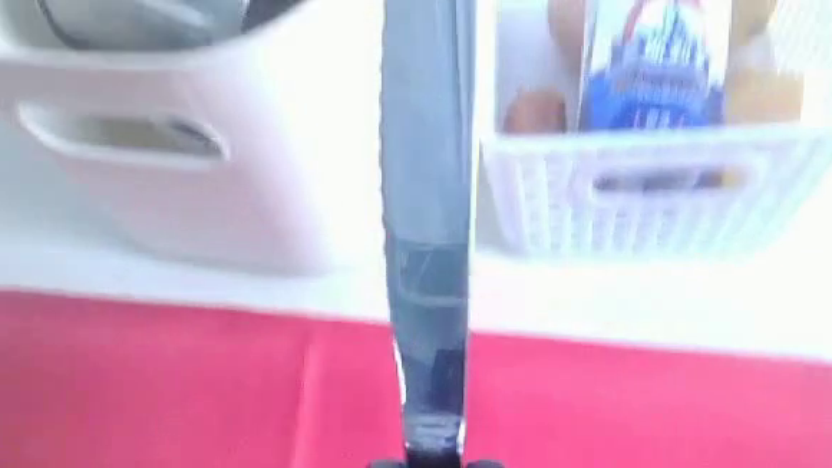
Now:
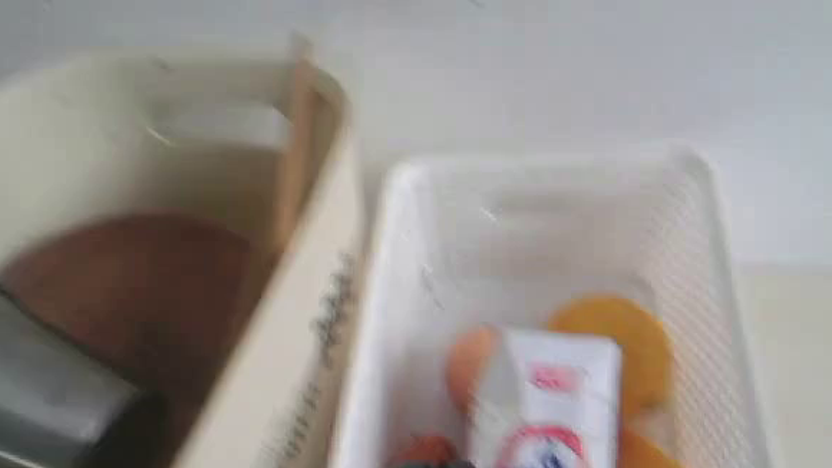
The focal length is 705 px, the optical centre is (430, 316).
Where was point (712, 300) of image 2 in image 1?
out of view
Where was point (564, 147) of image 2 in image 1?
out of view
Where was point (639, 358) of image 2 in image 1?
out of view
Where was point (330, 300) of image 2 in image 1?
out of view
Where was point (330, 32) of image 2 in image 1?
out of view
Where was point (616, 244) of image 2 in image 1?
out of view
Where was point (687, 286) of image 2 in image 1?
out of view
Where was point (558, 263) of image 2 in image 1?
out of view
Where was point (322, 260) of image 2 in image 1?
out of view
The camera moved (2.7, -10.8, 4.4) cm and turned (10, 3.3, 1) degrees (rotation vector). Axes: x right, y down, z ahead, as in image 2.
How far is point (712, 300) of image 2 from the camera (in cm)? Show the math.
In image 1: out of view, so can't triangulate
Depth ≈ 28.9 cm
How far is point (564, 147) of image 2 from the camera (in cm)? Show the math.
In image 1: out of view, so can't triangulate
Depth ≈ 33.6 cm
